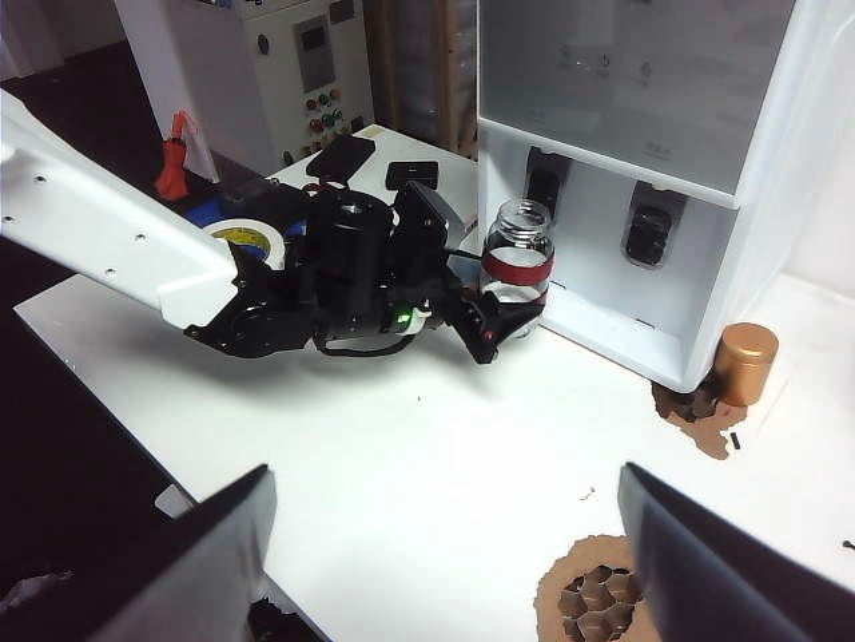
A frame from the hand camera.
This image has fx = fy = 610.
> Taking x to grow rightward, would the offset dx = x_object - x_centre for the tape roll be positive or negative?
negative
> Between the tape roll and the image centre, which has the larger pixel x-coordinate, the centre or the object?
the centre
